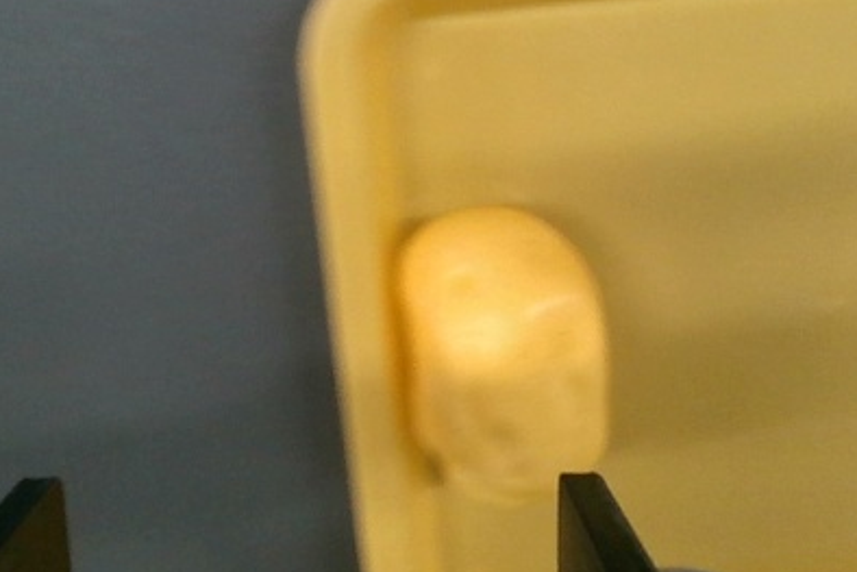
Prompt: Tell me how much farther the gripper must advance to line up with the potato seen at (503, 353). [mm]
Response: Roughly 71 millimetres.

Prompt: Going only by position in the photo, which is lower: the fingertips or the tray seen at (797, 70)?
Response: The fingertips.

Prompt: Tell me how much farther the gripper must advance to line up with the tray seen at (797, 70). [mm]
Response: Roughly 107 millimetres.

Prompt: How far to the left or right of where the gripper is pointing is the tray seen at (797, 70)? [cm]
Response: 14.4 centimetres to the right.

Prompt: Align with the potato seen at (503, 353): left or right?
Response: Right.

